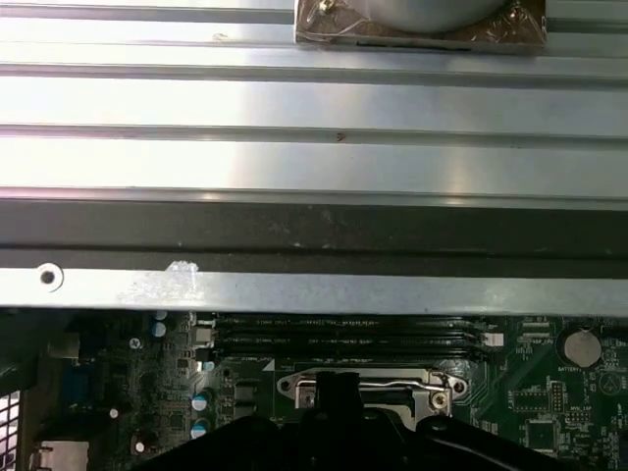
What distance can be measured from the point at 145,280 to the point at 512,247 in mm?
63

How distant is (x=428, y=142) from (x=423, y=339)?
0.405 ft

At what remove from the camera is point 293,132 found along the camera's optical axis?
0.250 meters

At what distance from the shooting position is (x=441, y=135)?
0.820 feet

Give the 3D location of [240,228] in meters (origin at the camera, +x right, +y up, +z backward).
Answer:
(-0.012, 0.002, -0.066)

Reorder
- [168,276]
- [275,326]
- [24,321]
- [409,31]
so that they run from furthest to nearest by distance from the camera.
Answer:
[409,31], [275,326], [24,321], [168,276]

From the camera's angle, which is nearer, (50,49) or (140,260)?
(140,260)

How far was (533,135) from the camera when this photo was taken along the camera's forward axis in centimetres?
25.0

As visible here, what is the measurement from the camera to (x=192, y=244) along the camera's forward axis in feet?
0.216

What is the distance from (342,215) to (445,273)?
20mm

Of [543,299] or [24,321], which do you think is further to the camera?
[24,321]

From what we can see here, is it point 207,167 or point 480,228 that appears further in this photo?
point 207,167

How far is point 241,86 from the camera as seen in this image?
9.81 inches

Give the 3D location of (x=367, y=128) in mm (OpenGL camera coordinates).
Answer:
(36, 72, -250)

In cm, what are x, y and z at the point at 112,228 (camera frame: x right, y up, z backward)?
(-3.4, 0.2, -6.6)

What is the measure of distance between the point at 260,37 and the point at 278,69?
0.077ft

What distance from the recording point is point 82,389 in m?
0.202

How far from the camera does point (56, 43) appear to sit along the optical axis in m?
0.247

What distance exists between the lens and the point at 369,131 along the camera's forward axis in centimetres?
25.2

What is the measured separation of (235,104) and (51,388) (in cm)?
18.8

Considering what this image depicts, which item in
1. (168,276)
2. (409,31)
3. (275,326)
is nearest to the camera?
(168,276)

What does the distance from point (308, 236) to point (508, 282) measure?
3.5cm

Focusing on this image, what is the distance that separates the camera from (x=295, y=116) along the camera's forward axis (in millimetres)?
250
